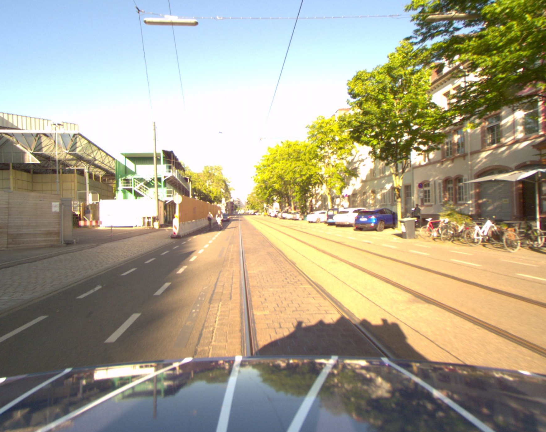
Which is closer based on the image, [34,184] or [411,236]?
[411,236]

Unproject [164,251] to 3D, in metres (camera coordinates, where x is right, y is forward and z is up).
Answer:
(-5.07, 12.53, -1.65)

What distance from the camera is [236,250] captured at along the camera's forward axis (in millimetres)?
10990

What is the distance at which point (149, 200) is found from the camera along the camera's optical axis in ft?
92.8

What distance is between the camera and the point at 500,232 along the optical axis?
1236cm

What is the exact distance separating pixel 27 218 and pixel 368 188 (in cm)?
3200

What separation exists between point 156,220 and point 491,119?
91.2ft

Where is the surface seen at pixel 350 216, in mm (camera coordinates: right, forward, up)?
(6351, 25189, -5)

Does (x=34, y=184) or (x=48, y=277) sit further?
(x=34, y=184)

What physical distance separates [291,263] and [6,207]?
11911 millimetres

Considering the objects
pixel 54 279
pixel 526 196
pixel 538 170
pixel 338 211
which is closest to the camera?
pixel 54 279

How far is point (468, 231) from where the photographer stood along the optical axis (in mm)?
12034

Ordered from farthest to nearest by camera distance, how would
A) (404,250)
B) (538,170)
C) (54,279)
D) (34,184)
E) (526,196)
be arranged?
(34,184), (526,196), (538,170), (404,250), (54,279)

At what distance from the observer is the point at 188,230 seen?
71.6ft

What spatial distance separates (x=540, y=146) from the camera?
15.5m

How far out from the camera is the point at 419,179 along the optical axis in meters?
25.3

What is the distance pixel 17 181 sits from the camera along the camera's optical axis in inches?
1000

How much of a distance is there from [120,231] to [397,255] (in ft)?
71.7

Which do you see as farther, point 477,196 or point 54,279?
point 477,196

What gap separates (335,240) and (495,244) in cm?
581

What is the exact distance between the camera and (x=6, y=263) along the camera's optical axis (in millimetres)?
8641

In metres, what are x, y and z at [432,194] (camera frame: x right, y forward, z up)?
(12.10, 23.74, 1.68)

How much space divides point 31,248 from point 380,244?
49.2ft
